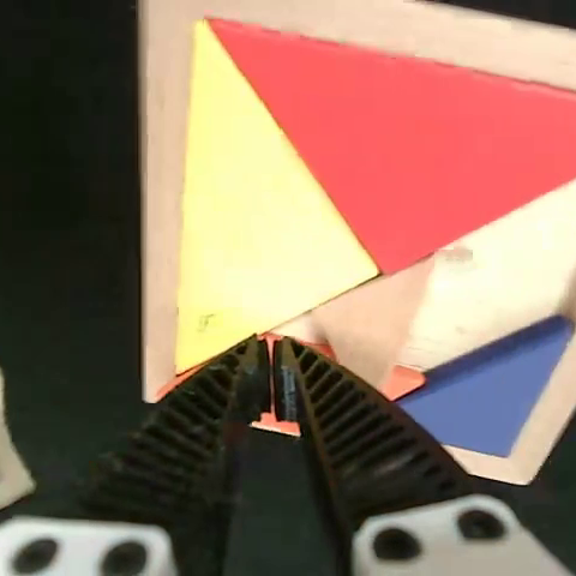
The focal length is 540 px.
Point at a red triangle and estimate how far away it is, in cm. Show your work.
Location: (424, 150)
Edge pixels: (405, 267), (445, 65)
Size in the image = sqrt((445 - 405)^2 + (267 - 65)^2) = 206 px
Real size ≈ 4.7 cm
Depth = focal length * real size / size in the image = 540 * 4.7 / 206 = 12.3 cm
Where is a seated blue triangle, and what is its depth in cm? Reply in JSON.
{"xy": [475, 402], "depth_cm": 15.6}
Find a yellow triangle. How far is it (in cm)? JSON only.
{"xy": [269, 251], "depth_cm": 13.8}
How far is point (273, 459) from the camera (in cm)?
18.2
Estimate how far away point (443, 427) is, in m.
0.16
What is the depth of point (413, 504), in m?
0.08
